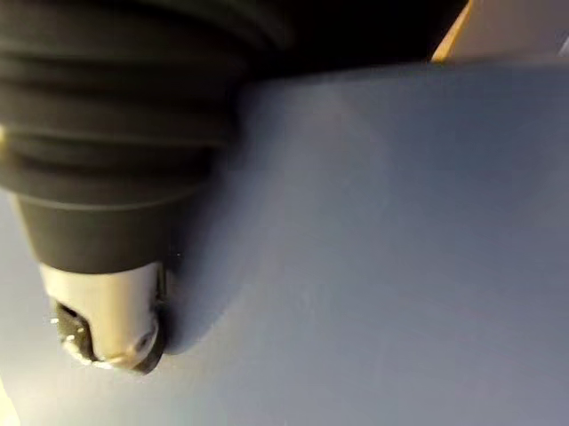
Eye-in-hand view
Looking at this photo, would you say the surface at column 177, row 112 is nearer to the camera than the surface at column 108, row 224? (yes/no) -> Yes.
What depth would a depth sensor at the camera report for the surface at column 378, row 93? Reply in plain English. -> I'd estimate 11.5 centimetres.
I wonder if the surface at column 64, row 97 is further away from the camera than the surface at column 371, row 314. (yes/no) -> No.
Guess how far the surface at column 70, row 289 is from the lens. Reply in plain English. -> Its depth is about 10.5 centimetres.
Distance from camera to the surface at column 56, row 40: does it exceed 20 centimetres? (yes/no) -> No.
